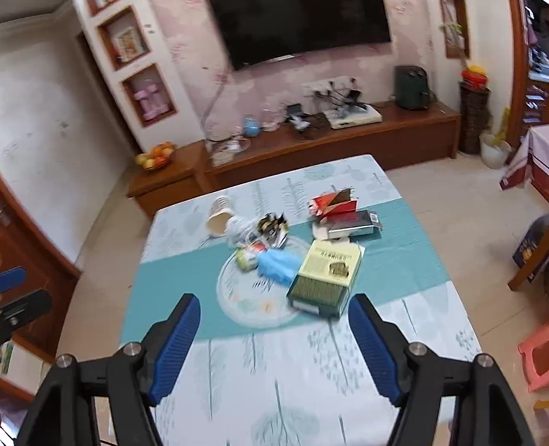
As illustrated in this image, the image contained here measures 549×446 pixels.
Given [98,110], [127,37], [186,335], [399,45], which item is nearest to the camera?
[186,335]

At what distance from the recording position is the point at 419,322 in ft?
1.078

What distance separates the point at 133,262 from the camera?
1.652m

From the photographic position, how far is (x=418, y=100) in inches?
53.74

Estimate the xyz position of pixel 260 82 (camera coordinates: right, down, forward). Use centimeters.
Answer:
(-9.0, -92.7, 150.3)

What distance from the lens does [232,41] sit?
4.090 feet

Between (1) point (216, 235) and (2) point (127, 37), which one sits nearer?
(1) point (216, 235)

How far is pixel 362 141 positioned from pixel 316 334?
1.343 metres

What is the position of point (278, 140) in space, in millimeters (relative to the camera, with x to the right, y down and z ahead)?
(26, -517, 1538)

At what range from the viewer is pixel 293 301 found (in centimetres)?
39.9

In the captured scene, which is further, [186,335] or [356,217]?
[356,217]

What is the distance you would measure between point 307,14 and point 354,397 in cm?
174.4

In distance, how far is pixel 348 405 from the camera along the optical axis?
0.275 meters

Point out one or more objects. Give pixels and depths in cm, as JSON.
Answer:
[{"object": "green box", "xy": [325, 276], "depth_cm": 40.6}, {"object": "long wooden TV cabinet", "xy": [315, 146], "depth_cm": 144.3}]

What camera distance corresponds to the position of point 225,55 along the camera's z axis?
1.347 meters

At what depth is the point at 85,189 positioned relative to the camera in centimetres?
208.7

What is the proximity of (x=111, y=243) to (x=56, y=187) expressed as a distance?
0.798m

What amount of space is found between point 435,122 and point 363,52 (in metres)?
0.678
